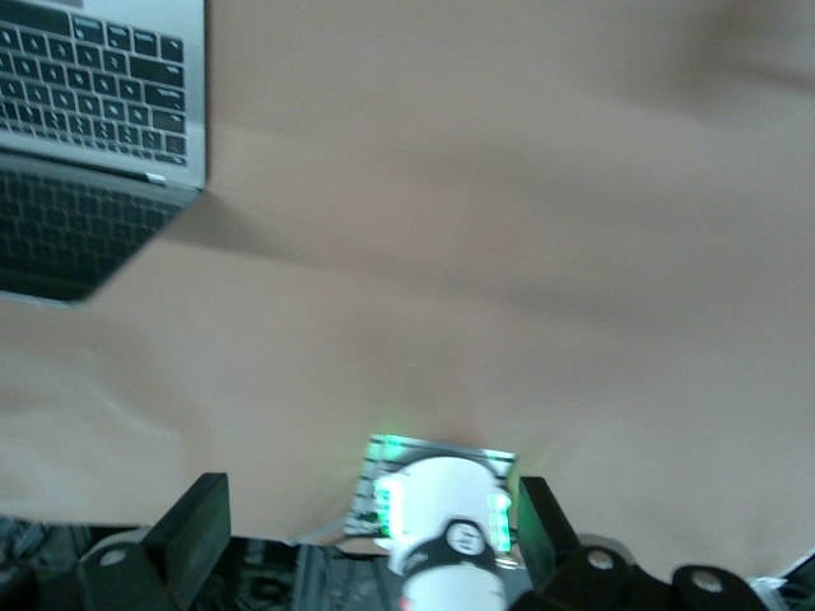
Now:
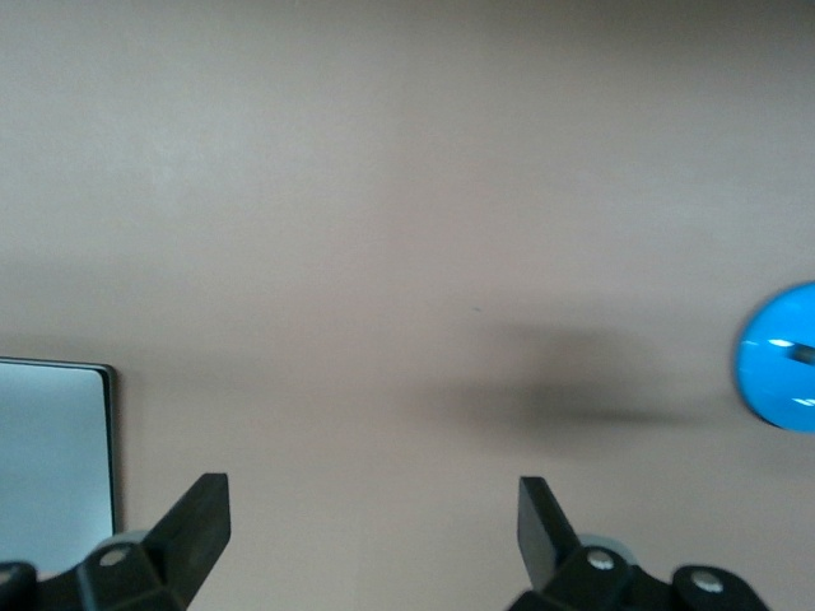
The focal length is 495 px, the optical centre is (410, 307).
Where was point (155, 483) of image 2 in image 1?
[253, 84]
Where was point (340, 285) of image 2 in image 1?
out of view
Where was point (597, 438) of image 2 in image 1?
[752, 100]
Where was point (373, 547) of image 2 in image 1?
[483, 195]
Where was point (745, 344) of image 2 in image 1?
out of view
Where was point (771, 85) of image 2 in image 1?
out of view
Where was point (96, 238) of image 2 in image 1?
out of view
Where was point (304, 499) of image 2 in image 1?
[422, 128]
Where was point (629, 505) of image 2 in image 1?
[749, 184]
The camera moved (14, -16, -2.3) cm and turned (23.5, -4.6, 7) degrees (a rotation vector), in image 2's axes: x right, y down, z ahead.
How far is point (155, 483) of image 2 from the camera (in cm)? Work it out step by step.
Same point in image 1: (253, 84)
Lens distortion: small
With the camera's turn undone = (253, 84) rotated by (-23.5, 4.6, -7) degrees = (295, 318)
Parallax in y = 318 - 483 = -165 px
Pixels from centre = 318 - 307 = 11 px
Depth = (focal length × move down - pixels from centre × move ahead) / parallax = (495 × (-16) - 11 × (-2.3)) / (-165) = (-7920 - (-25.3)) / (-165) = -7894.7 / (-165) = 47.8 cm
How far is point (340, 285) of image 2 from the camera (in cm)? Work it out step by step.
Same point in image 1: out of view, so can't triangulate
Depth ≈ 43.7 cm
